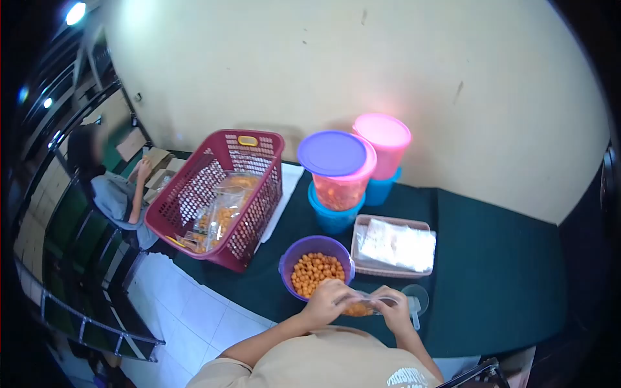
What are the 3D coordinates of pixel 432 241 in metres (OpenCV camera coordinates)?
(0.463, 0.172, 0.663)

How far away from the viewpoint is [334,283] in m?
0.388

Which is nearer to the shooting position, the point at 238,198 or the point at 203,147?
the point at 238,198

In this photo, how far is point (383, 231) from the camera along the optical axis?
0.737 meters

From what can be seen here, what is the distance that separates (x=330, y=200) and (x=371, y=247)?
24.5 centimetres

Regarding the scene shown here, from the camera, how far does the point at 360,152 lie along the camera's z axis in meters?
0.570

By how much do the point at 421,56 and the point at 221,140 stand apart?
0.948 metres

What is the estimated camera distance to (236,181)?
2.848 feet

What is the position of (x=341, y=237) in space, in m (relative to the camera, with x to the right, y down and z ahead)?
(0.115, 0.169, 0.801)

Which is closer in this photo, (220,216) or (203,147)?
(220,216)

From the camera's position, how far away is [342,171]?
0.543 metres

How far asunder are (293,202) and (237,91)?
698 millimetres

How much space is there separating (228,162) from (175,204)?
351 millimetres

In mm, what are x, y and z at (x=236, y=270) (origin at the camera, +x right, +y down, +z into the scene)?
(-289, 274, 669)

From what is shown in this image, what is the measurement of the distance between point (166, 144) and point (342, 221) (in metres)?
1.697

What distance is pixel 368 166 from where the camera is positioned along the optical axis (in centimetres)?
55.8

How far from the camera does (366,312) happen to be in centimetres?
45.1

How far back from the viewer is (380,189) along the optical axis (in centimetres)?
77.5

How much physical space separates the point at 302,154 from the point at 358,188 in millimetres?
208

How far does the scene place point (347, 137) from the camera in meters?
0.610
